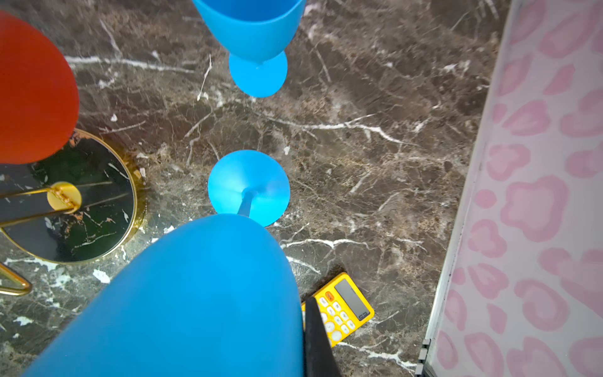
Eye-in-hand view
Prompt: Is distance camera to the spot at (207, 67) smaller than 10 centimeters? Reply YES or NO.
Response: NO

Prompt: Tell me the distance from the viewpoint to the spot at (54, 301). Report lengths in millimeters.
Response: Approx. 278 millimeters

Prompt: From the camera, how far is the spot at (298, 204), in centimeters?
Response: Approx. 30.7 centimeters

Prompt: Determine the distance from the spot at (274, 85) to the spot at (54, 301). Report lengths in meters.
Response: Approx. 0.395 meters

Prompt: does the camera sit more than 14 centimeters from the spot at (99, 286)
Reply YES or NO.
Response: YES

